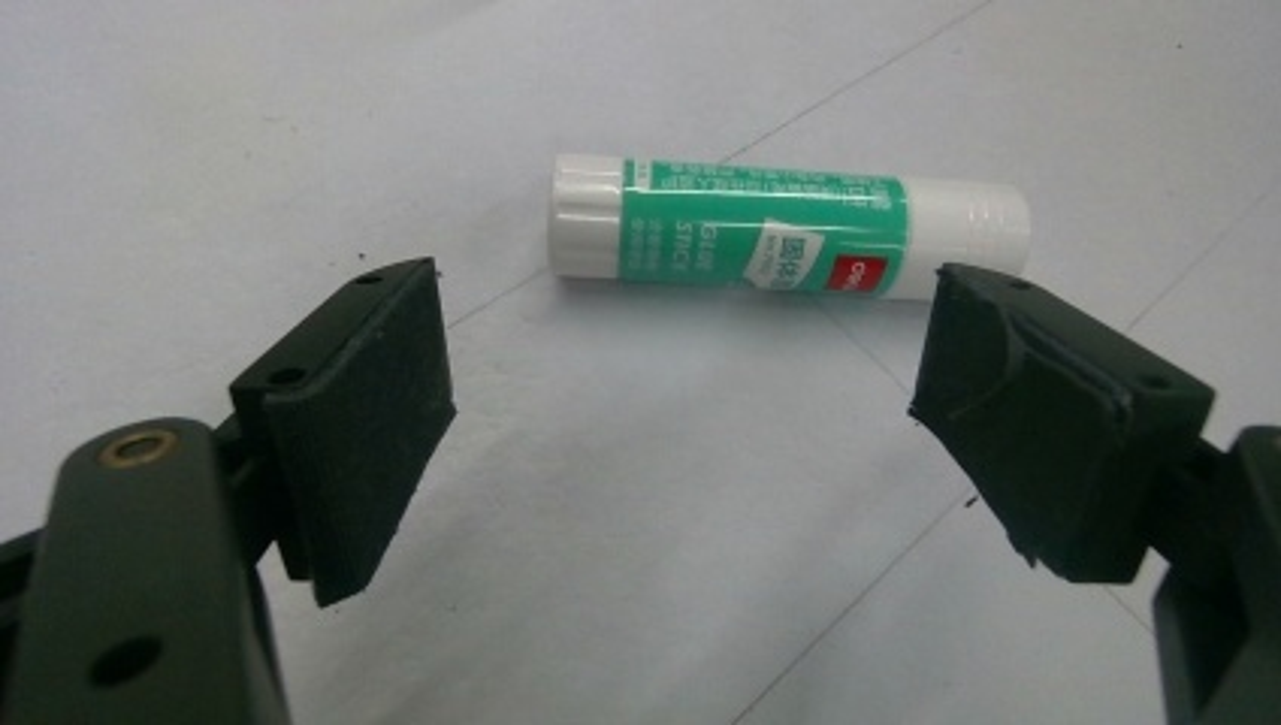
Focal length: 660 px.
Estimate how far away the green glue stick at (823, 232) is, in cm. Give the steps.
True size ~ 9.5 cm
Endpoints: (552, 214), (1025, 247)
Size in pixels = sqrt((1025 - 552)**2 + (247 - 214)**2) = 474 px
Depth = focal length * true size / size in pixels = 660 * 9.5 / 474 = 13.2 cm
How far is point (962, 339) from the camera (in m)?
0.09
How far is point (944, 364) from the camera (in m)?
0.10
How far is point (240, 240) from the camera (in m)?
0.15
